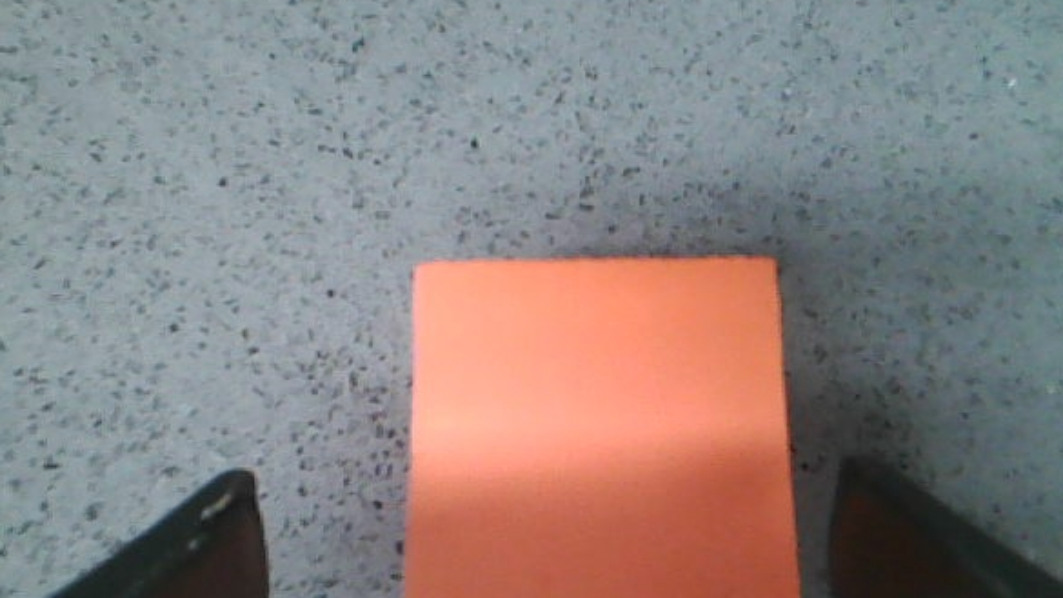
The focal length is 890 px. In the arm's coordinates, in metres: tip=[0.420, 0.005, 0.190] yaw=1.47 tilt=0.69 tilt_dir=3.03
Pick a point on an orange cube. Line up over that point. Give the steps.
Orange cube: pixel (600, 460)
Spot straight below the gripper: (565, 539)
Error right in the picture ≈ 0.006 m
Error up in the picture ≈ 0.012 m
Picture right, in the arm's axes = (cos(yaw), sin(yaw)) = (cos(1.47), sin(1.47)) = (0.101, 0.995)
Picture up, in the arm's axes = (-sin(yaw), cos(yaw)) = (-0.995, 0.101)
Move = error right · picture right + error up · picture up = 0.006 · (0.101, 0.995) + 0.012 · (-0.995, 0.101) = (-0.011, 0.007) m
Goal = tip + move = (0.420, 0.005) + (-0.011, 0.007) = (0.409, 0.012) m
Length of the move = √((-0.011)² + 0.007²) = 0.013 m
Already lined up (within 0.02 m)? 0.013 < 0.02, so yes
